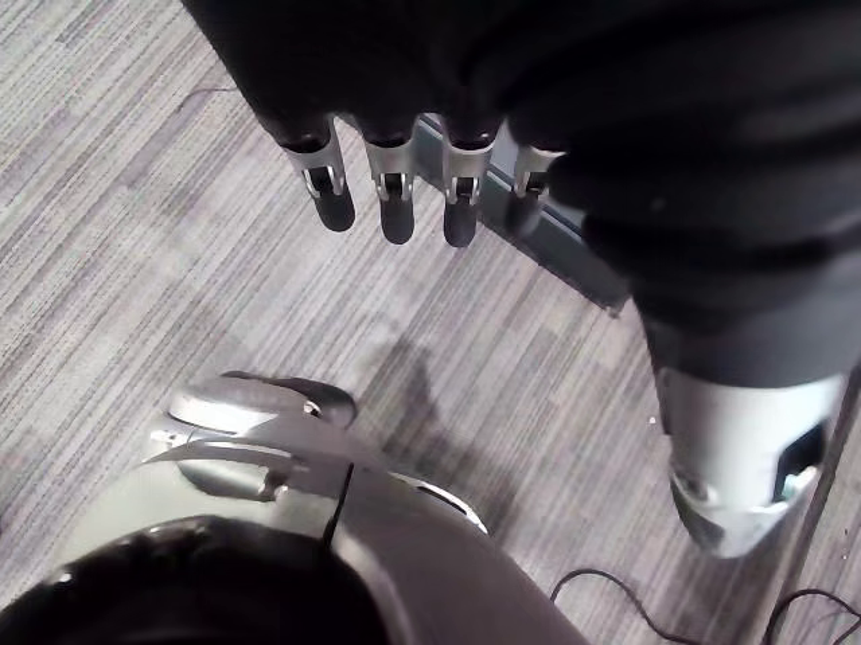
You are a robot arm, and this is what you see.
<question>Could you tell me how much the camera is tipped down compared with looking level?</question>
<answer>79 degrees</answer>
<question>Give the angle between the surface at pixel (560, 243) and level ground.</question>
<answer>82 degrees</answer>
